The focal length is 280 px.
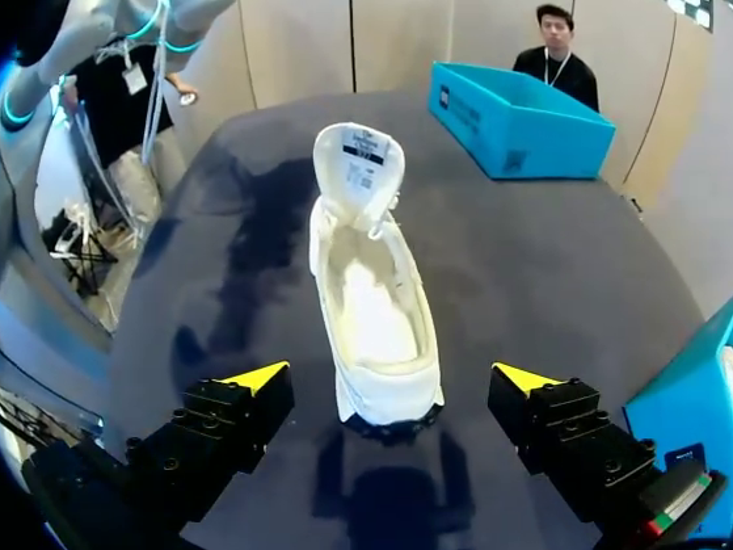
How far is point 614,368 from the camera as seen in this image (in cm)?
20.9

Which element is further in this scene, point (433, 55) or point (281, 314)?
point (433, 55)

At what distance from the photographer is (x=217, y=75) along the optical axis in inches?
51.18

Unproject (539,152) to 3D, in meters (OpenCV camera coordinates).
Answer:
(0.297, -0.213, 0.378)

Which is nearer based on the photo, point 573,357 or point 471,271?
point 573,357

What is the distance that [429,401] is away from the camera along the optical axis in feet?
0.485

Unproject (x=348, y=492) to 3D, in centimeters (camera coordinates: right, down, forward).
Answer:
(-2.1, 18.6, 18.2)

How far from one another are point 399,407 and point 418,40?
1.809 meters

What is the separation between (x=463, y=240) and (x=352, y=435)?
0.868ft

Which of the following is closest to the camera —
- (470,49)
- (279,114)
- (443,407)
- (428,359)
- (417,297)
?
(428,359)

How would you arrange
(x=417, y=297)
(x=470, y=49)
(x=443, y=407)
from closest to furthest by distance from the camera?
(x=417, y=297) → (x=443, y=407) → (x=470, y=49)

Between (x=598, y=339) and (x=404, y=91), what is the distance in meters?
0.876

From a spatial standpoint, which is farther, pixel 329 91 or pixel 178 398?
pixel 329 91

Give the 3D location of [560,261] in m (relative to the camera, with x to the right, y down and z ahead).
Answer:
(0.261, -0.016, 0.307)

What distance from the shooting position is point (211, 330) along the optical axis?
0.285m

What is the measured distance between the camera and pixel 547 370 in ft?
0.745

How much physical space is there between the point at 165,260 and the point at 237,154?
0.317 m

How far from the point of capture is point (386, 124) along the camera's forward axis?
0.579 m

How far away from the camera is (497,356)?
0.245 meters

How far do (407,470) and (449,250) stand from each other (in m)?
0.254

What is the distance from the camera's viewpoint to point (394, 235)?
0.226 m

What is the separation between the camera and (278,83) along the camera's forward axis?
1.430 m

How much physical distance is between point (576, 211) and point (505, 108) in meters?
0.217
